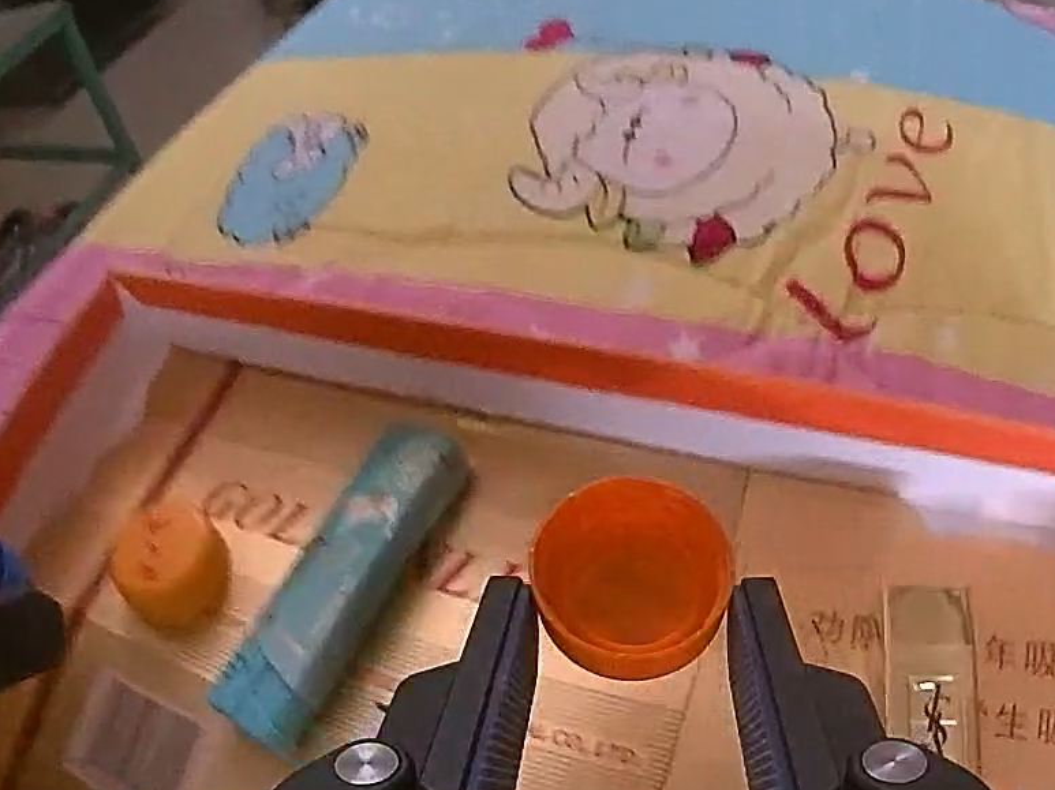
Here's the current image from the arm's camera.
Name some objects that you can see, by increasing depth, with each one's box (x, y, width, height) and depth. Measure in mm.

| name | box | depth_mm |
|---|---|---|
| teal tissue packet | [207, 426, 264, 333] | 150 |
| orange bottle cap | [108, 498, 123, 132] | 168 |

